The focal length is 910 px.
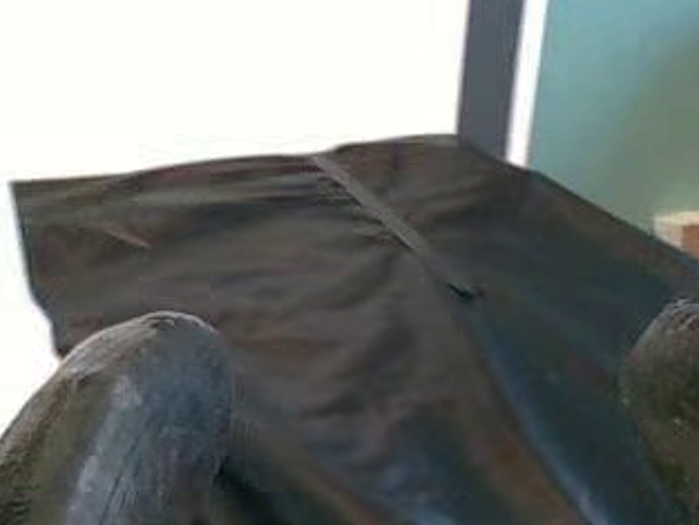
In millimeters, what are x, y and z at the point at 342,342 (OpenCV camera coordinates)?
(-4, 42, 470)

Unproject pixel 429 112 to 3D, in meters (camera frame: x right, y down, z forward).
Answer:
(0.075, -0.139, 0.861)

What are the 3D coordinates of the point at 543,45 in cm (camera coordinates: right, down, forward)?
(19.1, -21.2, 90.3)

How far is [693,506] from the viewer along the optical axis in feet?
0.284

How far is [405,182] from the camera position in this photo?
0.705 meters

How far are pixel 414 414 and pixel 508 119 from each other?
560 millimetres

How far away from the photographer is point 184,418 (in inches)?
3.26

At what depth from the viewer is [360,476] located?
354 mm

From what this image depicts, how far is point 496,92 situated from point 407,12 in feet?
0.434

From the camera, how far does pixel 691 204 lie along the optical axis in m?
1.047

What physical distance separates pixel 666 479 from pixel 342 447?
291mm

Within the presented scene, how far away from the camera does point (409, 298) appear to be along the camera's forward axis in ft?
1.690

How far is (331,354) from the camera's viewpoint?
460mm

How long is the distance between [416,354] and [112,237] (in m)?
0.237

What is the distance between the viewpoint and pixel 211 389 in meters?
0.094

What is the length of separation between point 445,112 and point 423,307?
1.317 feet

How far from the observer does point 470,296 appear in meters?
0.516
